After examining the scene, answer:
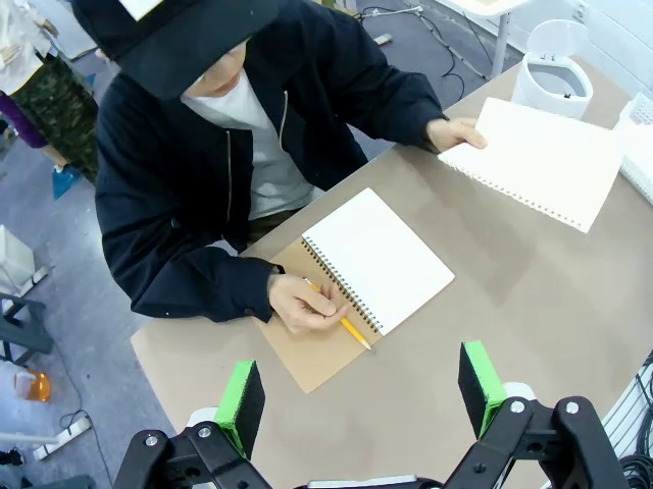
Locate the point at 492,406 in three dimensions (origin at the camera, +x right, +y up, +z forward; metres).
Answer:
(0.046, -0.044, 0.088)

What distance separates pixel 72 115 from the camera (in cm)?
134.2

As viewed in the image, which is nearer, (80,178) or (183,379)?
(183,379)

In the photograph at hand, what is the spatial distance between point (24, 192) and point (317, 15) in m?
2.65

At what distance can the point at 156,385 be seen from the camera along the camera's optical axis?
0.54 m

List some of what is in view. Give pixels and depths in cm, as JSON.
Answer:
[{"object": "white paper", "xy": [541, 160], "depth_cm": 38.8}]

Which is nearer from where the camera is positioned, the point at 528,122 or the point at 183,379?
the point at 528,122

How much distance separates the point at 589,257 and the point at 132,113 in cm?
75.4

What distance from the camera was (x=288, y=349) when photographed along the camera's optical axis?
53.2 centimetres

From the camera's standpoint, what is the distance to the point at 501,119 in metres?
0.43

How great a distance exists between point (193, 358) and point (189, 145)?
335 mm

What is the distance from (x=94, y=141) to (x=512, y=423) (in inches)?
76.85

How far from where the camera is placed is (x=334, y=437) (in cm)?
47.4

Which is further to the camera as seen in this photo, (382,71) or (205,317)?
(382,71)

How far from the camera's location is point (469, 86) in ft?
5.94

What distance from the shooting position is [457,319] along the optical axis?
1.683ft

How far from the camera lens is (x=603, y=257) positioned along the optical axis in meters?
0.51

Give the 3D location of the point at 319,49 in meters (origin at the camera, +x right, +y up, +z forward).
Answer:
(-0.008, 0.310, 0.516)
